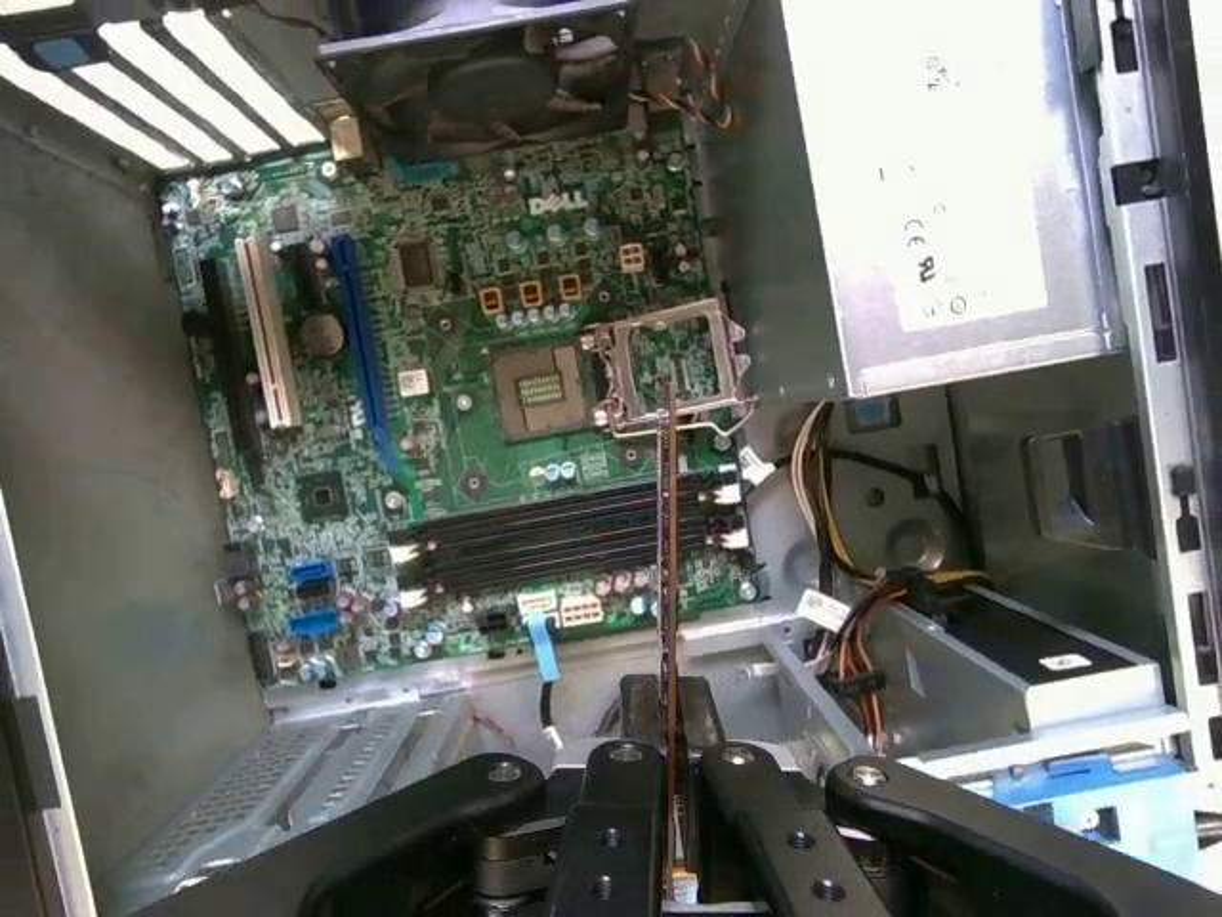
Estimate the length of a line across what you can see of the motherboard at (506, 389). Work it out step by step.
Real span ≈ 24.7 cm
Opposite edges: (209, 433), (735, 356)
Apparent span = √((735 − 209)² + (433 − 356)²) = 532 px
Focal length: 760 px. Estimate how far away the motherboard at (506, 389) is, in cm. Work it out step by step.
Depth = focal length × real span ÷ apparent span = 760 × 24.7 ÷ 532 = 35.3 cm
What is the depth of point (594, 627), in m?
0.36
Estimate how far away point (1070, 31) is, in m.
0.21
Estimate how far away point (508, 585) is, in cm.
35.7
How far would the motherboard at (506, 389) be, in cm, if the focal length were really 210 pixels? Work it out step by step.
Depth = focal length × real span ÷ apparent span = 210 × 24.7 ÷ 532 = 9.8 cm
